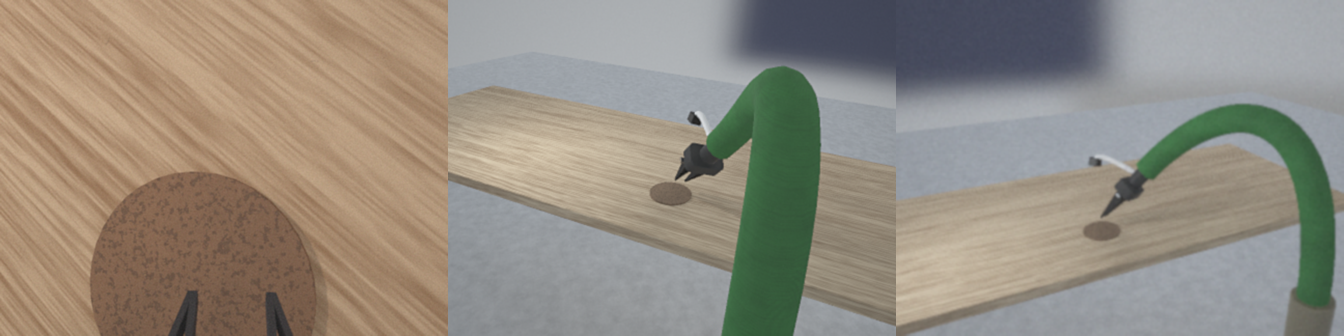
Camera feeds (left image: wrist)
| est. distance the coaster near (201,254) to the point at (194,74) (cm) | 7.9 |
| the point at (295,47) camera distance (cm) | 16.0 |
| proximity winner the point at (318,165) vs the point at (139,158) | point at (318,165) |
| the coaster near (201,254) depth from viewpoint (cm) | 16.7 |
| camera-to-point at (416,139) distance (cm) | 14.6 |
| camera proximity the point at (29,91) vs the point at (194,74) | point at (194,74) |
